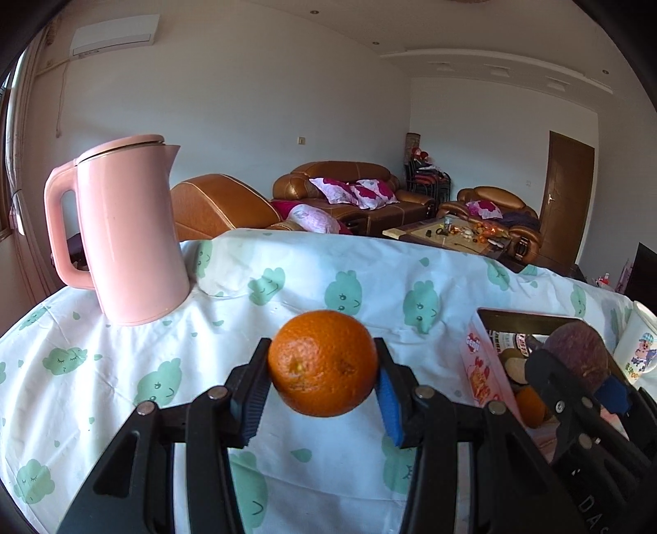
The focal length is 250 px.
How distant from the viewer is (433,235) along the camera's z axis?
1.68 metres

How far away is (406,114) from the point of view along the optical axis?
3658 mm

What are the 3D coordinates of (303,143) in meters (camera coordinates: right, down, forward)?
(-0.202, -1.568, 2.574)

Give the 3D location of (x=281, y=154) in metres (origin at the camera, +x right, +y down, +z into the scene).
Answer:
(-0.421, -1.365, 2.447)

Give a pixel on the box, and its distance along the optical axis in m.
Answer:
[481, 370], 0.178 m

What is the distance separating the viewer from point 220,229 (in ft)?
3.52

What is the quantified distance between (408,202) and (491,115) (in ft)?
7.74

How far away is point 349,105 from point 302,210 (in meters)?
2.49

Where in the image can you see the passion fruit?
(577, 355)

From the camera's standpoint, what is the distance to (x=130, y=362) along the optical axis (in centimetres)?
18.8

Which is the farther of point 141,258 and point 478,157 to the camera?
point 478,157

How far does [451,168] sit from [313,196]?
2.88 metres

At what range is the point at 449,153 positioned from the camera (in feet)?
11.65

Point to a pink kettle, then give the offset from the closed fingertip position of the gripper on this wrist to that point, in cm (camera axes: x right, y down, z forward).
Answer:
(127, 234), offset (-21.2, -8.5, 8.2)

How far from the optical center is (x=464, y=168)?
346.1 centimetres

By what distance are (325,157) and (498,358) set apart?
10.325 feet

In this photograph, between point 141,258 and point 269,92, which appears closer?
point 141,258

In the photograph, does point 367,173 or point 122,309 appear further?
point 367,173

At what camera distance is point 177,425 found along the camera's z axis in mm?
62

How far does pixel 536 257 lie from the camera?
2297mm
